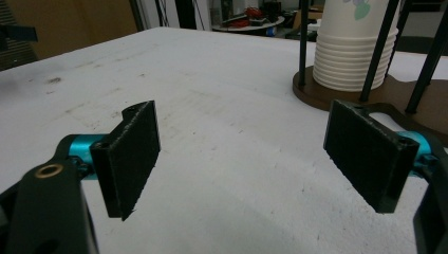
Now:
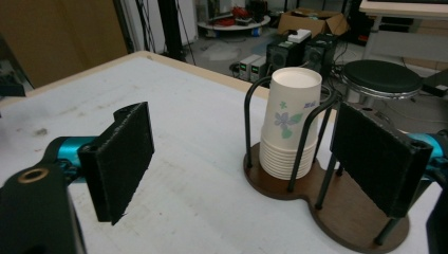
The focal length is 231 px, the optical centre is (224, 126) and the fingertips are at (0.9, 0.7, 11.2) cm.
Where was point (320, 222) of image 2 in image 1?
[418, 127]
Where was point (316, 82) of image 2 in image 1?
out of view
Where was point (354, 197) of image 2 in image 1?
out of view
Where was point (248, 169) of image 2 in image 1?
[301, 87]
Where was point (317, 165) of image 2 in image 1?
[391, 79]
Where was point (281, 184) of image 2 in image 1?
[349, 96]
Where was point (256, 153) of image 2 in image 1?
[310, 73]
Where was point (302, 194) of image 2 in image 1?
[381, 102]
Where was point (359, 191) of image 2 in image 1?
out of view
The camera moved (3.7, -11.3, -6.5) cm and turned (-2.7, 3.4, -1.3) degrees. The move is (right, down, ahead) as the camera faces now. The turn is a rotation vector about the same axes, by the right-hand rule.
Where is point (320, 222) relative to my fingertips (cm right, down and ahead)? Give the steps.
In image 1: (418, 127)
Lens distortion: small
Without the rotation = (418, 127) rotated by (2.7, -3.4, 1.3) degrees = (396, 120)
Parallax in y = 120 - 222 = -102 px
Pixels from centre = 120 - 126 = -6 px
Depth = (focal length * move down - pixels from centre * move ahead) / parallax = (231 * (-11.3) - (-6) * (-6.5)) / (-102) = (-2610.3 - 39) / (-102) = -2649.3 / (-102) = 26.0 cm
Right of the camera ≈ 11.0 cm
Down from the camera ≈ 10.9 cm
Offset = (right, down, depth) - fingertips = (11.0, 10.9, 26.0) - (0.9, 0.7, 11.2) = (10.1, 10.2, 14.8) cm
Is that point where the fingertips would close? no
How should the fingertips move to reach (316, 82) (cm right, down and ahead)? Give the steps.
In image 1: out of view, so can't triangulate
Estimated depth ≈ 24.9 cm
Right of the camera = (x - centre x) * depth / focal length = (316 - 224) * 24.9 / 231 = 9.9 cm
Down from the camera = (y - centre y) * depth / focal length = (82 - 126) * 24.9 / 231 = -4.7 cm
Offset = (right, down, depth) - fingertips = (9.9, -4.7, 24.9) - (0.9, 0.7, 11.2) = (9.0, -5.4, 13.7) cm
Is that point where the fingertips would close? no
